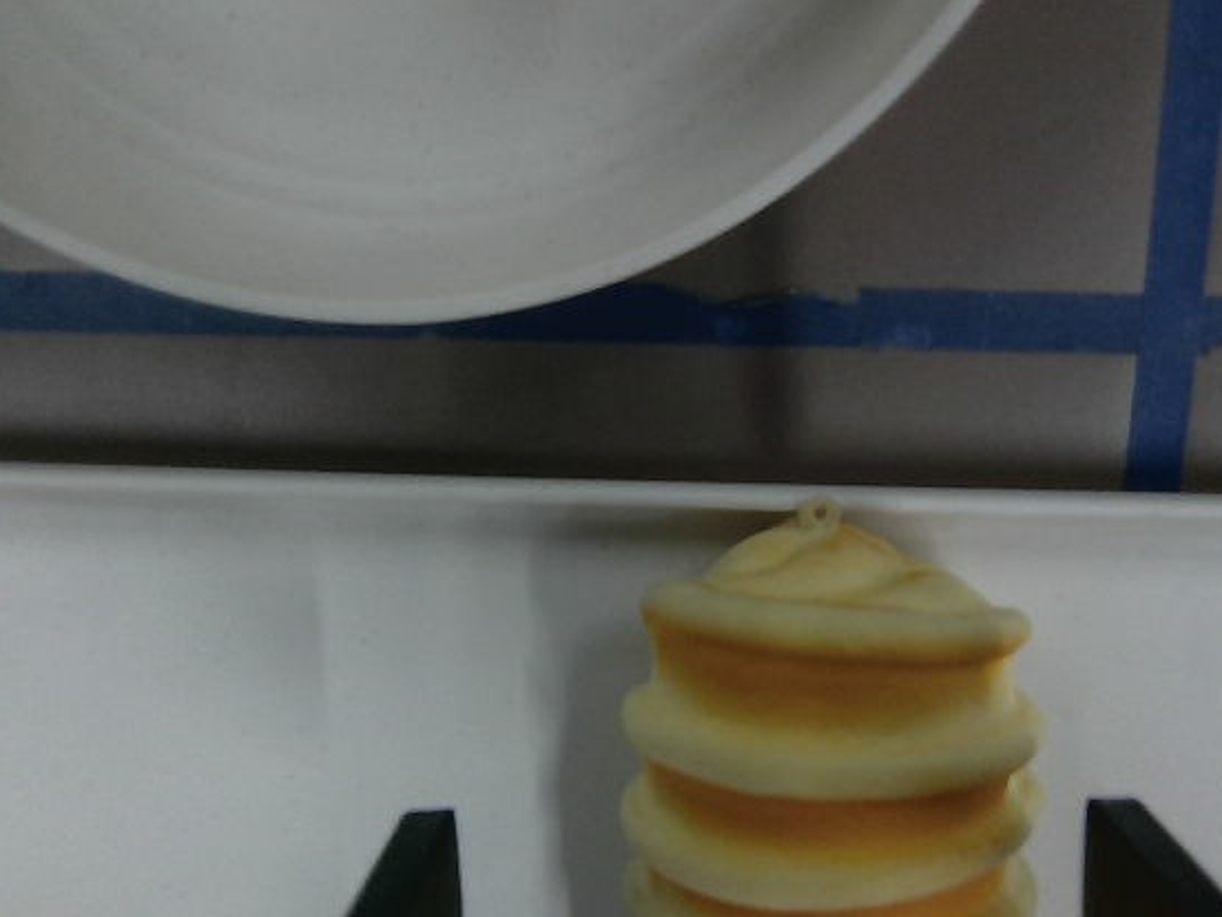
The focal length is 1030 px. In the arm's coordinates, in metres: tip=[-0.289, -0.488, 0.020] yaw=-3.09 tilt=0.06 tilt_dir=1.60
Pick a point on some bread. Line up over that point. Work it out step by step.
Bread: at (829, 767)
Spot straight below the gripper: (764, 827)
Gap right in the picture ≈ 0.007 m
Gap up in the picture ≈ 0.018 m
Picture right, in the arm's axes = (cos(yaw), sin(yaw)) = (cos(-3.09), sin(-3.09)) = (-0.999, -0.052)
Picture up, in the arm's axes = (-sin(yaw), cos(yaw)) = (0.052, -0.999)
Move = gap right * picture right + gap up * picture up = 0.007 * (-0.999, -0.052) + 0.018 * (0.052, -0.999) = (-0.006, -0.018) m
Target = tip + move = (-0.289, -0.488) + (-0.006, -0.018) = (-0.295, -0.506) m
Distance to move = sqrt((-0.006)^2 + (-0.018)^2) = 0.019 m
Lined up before moving (within 0.02 m)? 0.019 < 0.02, so yes
